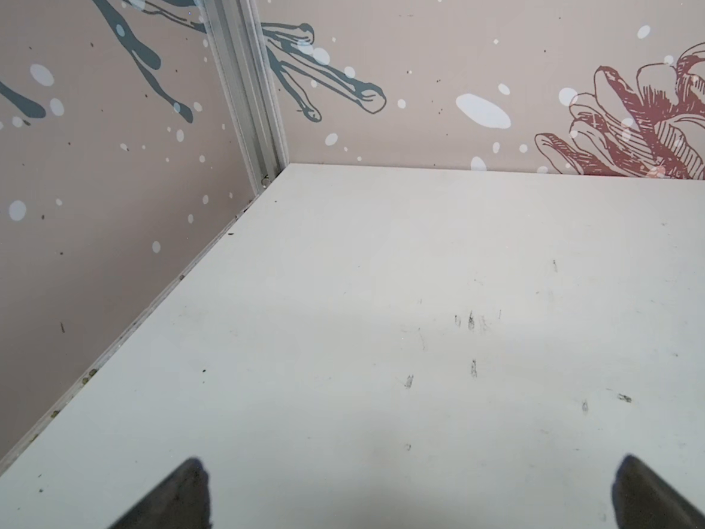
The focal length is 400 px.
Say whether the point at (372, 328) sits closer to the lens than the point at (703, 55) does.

yep

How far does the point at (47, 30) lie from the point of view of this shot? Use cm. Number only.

30.9

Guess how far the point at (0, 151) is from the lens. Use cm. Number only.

29.2

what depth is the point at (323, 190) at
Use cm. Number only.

44.1

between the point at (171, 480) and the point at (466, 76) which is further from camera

point at (466, 76)

